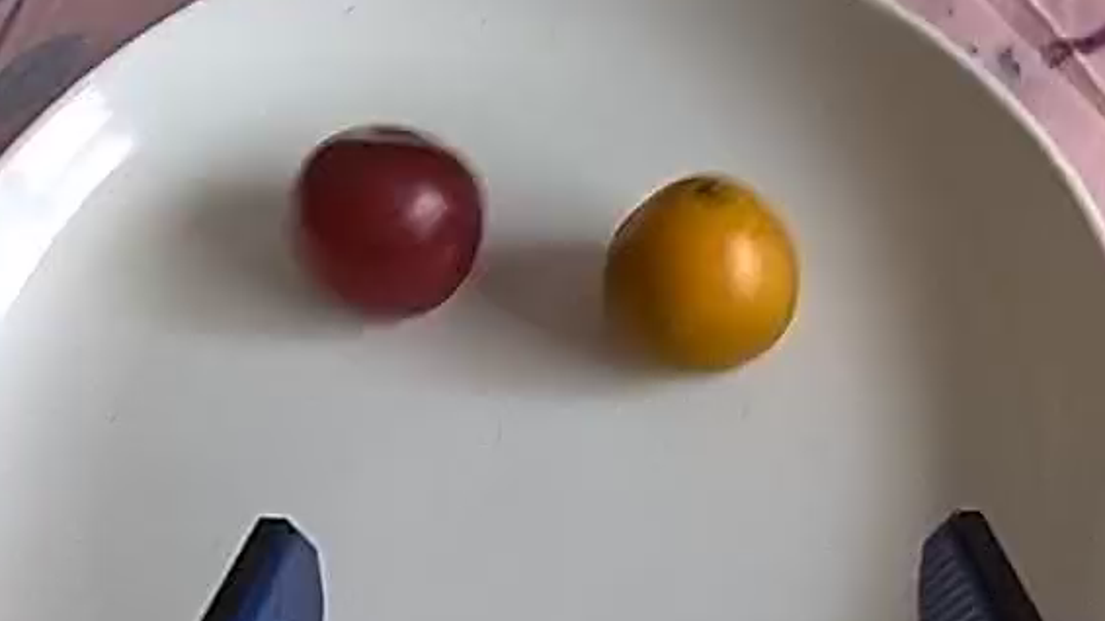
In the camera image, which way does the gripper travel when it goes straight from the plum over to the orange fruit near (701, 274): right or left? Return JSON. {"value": "right"}
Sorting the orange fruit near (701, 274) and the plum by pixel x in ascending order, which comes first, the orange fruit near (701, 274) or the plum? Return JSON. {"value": "the plum"}
